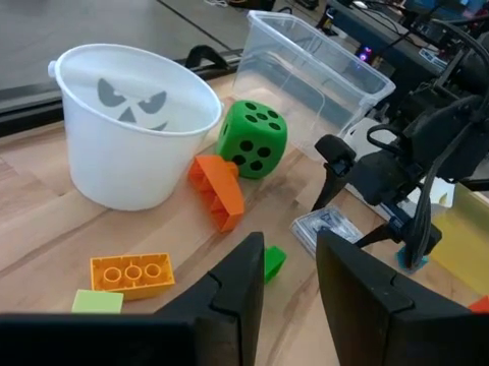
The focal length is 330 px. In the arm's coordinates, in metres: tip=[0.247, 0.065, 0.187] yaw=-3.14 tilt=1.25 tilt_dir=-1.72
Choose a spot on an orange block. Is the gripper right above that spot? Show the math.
Orange block: at (136, 276)
Going straight down, the gripper lands: below the picture
Offset right in the picture ≈ -0.045 m
Offset up in the picture ≈ 0.091 m
Picture right, in the arm's axes = (cos(yaw), sin(yaw)) = (cos(-3.14), sin(-3.14)) = (-1.000, -0.002)
Picture up, in the arm's axes = (-sin(yaw), cos(yaw)) = (0.002, -1.000)
Move = offset right × picture right + offset up × picture up = -0.045 × (-1.000, -0.002) + 0.091 × (0.002, -1.000) = (0.045, -0.091) m
Target = tip + move = (0.247, 0.065) + (0.045, -0.091) = (0.292, -0.026) m
Length of the move = √(0.045² + (-0.091)²) = 0.102 m
Lined up (within 0.02 m)? 0.102 ≥ 0.02, so no
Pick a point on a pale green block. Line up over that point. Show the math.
Pale green block: at (93, 301)
Going straight down, the gripper lands: below the picture
Offset right in the picture ≈ -0.068 m
Offset up in the picture ≈ 0.055 m
Picture right, in the arm's axes = (cos(yaw), sin(yaw)) = (cos(-3.14), sin(-3.14)) = (-1.000, -0.002)
Picture up, in the arm's axes = (-sin(yaw), cos(yaw)) = (0.002, -1.000)
Move = offset right × picture right + offset up × picture up = -0.068 × (-1.000, -0.002) + 0.055 × (0.002, -1.000) = (0.068, -0.055) m
Target = tip + move = (0.247, 0.065) + (0.068, -0.055) = (0.315, 0.010) m
Length of the move = √(0.068² + (-0.055)²) = 0.087 m
Lined up before the move (within 0.02 m)? 0.087 ≥ 0.02, so no
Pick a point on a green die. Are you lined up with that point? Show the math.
Green die: at (252, 143)
Going straight down, the gripper lands: below the picture
Offset right in the picture ≈ 0.038 m
Offset up in the picture ≈ 0.291 m
Picture right, in the arm's axes = (cos(yaw), sin(yaw)) = (cos(-3.14), sin(-3.14)) = (-1.000, -0.002)
Picture up, in the arm's axes = (-sin(yaw), cos(yaw)) = (0.002, -1.000)
Move = offset right × picture right + offset up × picture up = 0.038 × (-1.000, -0.002) + 0.291 × (0.002, -1.000) = (-0.037, -0.291) m
Target = tip + move = (0.247, 0.065) + (-0.037, -0.291) = (0.210, -0.226) m
Length of the move = √((-0.037)² + (-0.291)²) = 0.293 m
Lined up (within 0.02 m)? 0.293 ≥ 0.02, so no
